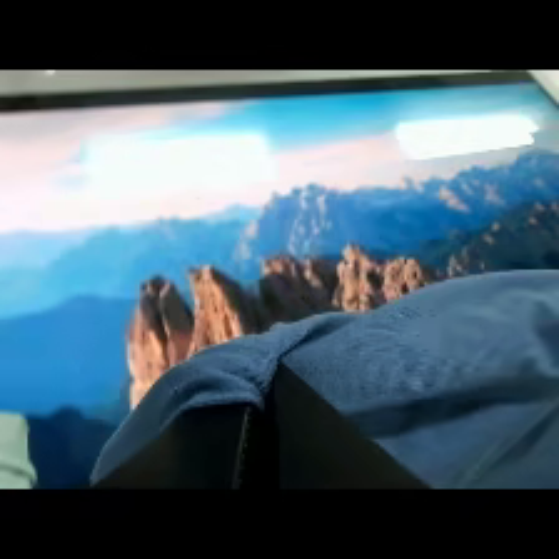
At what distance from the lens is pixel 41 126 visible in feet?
2.97

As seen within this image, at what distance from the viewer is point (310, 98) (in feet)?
3.54

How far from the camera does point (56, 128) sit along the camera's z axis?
907 millimetres

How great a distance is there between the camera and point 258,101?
1.04 metres

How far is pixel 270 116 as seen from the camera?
40.51 inches

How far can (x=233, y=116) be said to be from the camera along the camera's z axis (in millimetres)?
1009

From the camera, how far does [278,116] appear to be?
103.3 centimetres

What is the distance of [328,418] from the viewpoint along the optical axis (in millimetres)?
142

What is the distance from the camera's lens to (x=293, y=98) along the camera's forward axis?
1.07 meters
